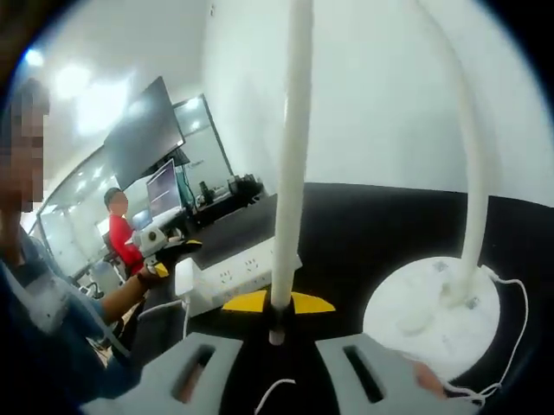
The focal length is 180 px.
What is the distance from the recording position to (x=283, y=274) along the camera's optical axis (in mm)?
82

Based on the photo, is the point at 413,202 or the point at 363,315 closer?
the point at 363,315

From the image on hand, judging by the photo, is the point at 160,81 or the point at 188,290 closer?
the point at 188,290

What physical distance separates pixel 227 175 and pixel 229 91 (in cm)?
150.5

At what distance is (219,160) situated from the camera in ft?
8.396

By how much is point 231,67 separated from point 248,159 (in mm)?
847

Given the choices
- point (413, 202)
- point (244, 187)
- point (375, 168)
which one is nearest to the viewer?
point (413, 202)

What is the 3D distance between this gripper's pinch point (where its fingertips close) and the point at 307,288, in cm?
11.0

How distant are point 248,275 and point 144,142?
809mm

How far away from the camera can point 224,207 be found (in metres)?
1.441

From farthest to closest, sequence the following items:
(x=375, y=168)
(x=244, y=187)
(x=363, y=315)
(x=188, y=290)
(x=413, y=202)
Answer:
(x=244, y=187) → (x=375, y=168) → (x=413, y=202) → (x=188, y=290) → (x=363, y=315)

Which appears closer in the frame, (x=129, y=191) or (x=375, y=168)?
(x=375, y=168)

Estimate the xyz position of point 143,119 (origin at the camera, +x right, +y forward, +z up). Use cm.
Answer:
(-61.8, 59.1, 41.1)

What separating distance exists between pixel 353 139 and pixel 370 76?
0.703 ft

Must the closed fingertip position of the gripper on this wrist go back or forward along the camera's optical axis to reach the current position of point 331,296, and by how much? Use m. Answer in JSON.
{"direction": "forward", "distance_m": 0.065}

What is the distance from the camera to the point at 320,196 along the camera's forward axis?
57.5 cm

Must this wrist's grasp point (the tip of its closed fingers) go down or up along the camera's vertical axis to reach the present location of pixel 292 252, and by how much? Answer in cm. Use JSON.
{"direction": "up", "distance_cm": 3.7}

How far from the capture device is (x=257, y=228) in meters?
0.509

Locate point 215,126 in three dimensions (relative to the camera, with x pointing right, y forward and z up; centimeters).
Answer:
(-94.1, 240.8, 123.1)

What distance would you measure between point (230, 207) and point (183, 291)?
1.316m

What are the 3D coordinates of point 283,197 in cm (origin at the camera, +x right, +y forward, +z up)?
(0.2, 7.1, 0.5)

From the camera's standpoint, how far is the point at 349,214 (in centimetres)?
37.8

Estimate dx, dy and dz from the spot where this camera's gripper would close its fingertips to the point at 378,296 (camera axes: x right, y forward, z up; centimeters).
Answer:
(8.9, 2.0, -3.2)

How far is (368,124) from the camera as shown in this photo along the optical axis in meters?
0.428

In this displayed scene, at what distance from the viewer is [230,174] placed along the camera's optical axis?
263.3cm

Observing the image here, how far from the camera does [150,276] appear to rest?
1.259 ft

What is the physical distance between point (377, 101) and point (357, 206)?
11.18 inches
